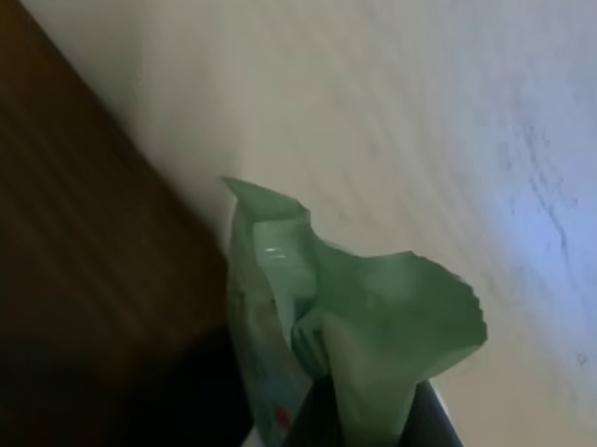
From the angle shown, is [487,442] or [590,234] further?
[487,442]

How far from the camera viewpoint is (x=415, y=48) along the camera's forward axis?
6.80 inches

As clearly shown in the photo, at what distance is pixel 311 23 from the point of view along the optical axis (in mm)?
180

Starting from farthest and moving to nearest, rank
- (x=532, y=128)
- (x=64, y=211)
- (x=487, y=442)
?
(x=487, y=442) → (x=64, y=211) → (x=532, y=128)

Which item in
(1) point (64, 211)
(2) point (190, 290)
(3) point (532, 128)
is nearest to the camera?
(3) point (532, 128)

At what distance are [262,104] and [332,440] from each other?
0.15 metres

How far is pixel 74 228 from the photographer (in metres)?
0.21

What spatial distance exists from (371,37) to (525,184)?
72 millimetres

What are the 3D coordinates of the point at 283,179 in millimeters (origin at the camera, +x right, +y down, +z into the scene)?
(-5, -17, 223)

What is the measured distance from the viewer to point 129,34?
0.20 meters

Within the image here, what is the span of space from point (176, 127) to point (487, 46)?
12.0 centimetres

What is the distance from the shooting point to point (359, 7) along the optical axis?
0.562ft

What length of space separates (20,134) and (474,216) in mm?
160

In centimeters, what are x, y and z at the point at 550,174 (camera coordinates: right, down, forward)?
(8.4, -1.6, 18.3)

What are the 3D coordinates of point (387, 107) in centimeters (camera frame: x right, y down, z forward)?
(3.0, -3.9, 18.9)

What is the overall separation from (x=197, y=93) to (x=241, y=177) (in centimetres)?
3.7

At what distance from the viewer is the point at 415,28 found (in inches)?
6.64

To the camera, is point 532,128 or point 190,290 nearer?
point 532,128

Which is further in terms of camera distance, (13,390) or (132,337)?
(132,337)

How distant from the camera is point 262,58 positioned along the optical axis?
0.635ft

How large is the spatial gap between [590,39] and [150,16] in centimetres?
14.1

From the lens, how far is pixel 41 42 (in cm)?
21.5

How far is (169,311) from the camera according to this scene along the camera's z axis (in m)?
0.24
